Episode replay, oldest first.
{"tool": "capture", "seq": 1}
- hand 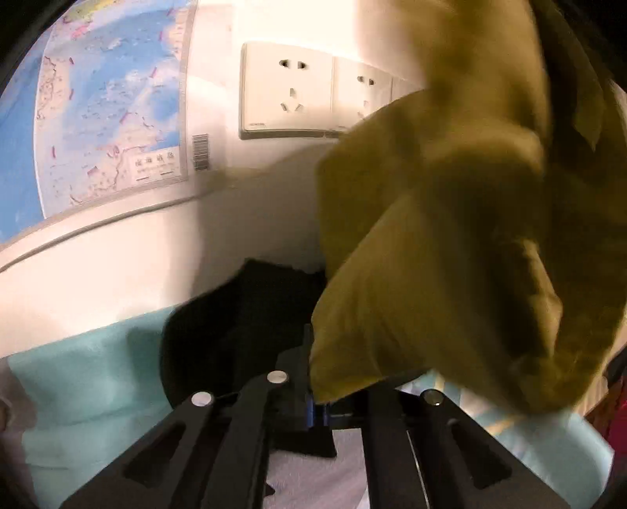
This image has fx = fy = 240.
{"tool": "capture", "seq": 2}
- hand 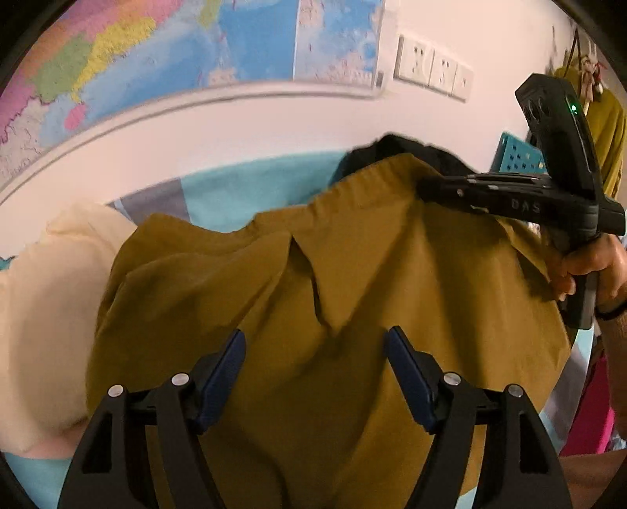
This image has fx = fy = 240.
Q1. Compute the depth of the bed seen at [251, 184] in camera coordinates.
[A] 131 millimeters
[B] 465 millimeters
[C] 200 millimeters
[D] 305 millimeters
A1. [D] 305 millimeters

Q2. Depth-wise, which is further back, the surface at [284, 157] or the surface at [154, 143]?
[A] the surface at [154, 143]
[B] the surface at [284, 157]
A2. [B] the surface at [284, 157]

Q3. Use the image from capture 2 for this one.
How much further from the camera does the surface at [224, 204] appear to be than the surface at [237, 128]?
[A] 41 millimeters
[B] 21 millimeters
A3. [A] 41 millimeters

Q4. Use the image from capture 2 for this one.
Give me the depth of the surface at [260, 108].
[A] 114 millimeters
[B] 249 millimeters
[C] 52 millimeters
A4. [B] 249 millimeters

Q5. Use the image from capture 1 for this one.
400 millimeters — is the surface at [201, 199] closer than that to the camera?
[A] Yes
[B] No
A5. [A] Yes

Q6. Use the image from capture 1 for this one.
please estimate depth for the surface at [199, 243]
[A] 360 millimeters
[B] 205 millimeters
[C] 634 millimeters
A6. [B] 205 millimeters

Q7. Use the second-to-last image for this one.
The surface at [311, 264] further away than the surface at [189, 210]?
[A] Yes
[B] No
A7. [A] Yes

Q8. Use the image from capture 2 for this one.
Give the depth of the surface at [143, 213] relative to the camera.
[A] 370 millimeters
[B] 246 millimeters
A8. [B] 246 millimeters

